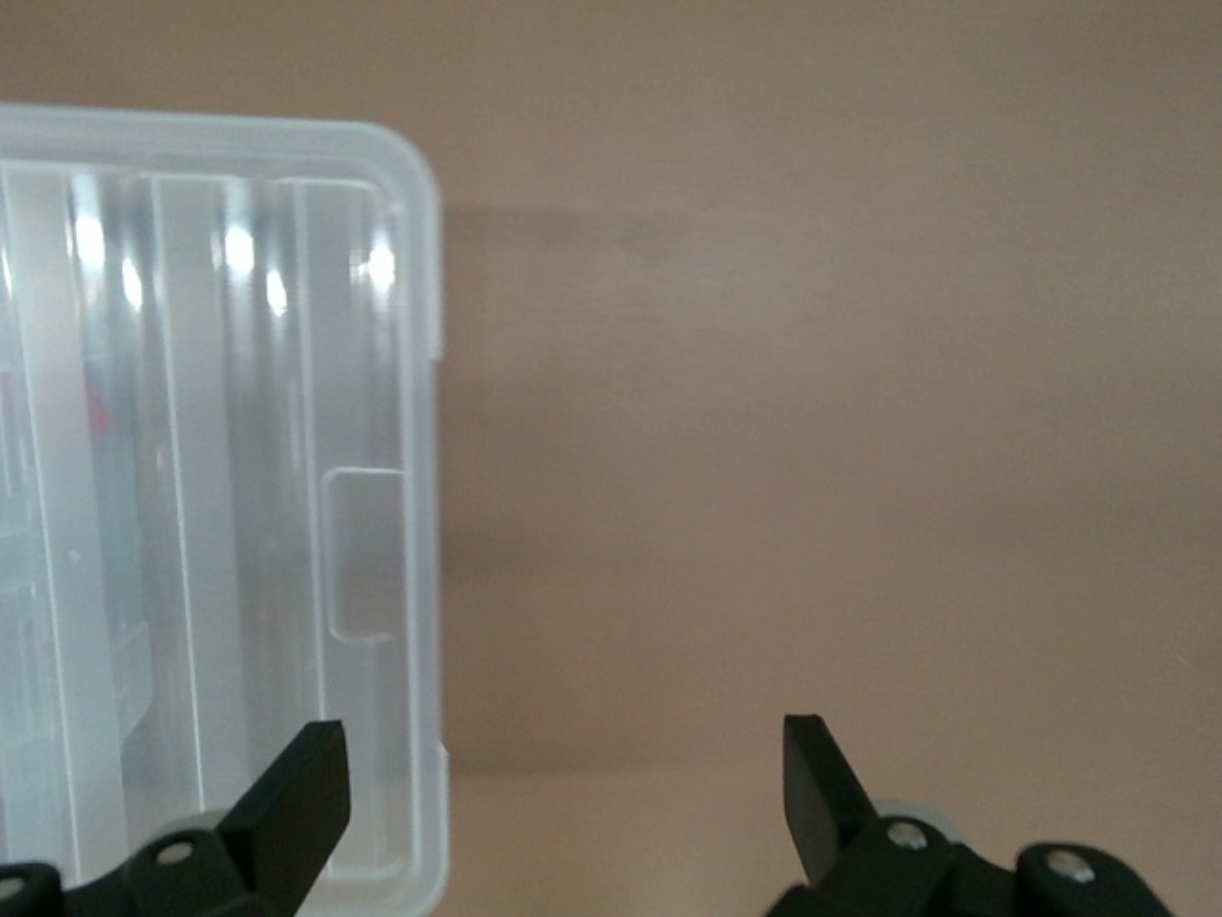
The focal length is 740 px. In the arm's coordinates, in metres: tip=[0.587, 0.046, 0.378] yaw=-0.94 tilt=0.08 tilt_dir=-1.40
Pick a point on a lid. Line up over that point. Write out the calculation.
Lid: at (222, 300)
Spot straight below the gripper: (558, 466)
Offset right in the picture: about -0.170 m
Offset up in the picture: about 0.110 m
Picture right, in the arm's axes = (cos(yaw), sin(yaw)) = (cos(-0.94), sin(-0.94)) = (0.590, -0.808)
Picture up, in the arm's axes = (-sin(yaw), cos(yaw)) = (0.808, 0.590)
Move = offset right * picture right + offset up * picture up = -0.170 * (0.590, -0.808) + 0.110 * (0.808, 0.590) = (-0.011, 0.202) m
Target = tip + move = (0.587, 0.046) + (-0.011, 0.202) = (0.576, 0.248) m
Length of the move = sqrt((-0.011)^2 + 0.202^2) = 0.202 m
Already lined up (within 0.02 m)? 0.202 >= 0.02, so no
